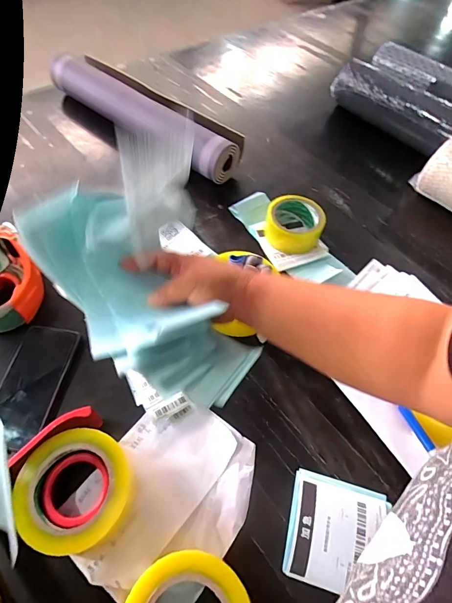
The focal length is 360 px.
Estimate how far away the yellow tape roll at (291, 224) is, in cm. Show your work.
Edges: (264, 224), (326, 224)
True size ≈ 10.6 cm
Apparent size = 326 − 264 = 62 px
Distance from the camera = focal length × true size ÷ apparent size = 360 × 10.6 ÷ 62 = 61.5 cm
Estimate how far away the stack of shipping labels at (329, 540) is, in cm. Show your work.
Edges: (346, 482), (311, 585)
True size ≈ 11.8 cm
Apparent size = √((346 − 311)² + (585 − 482)²) = 109 px
Distance from the camera = focal length × true size ÷ apparent size = 360 × 11.8 ÷ 109 = 39.0 cm
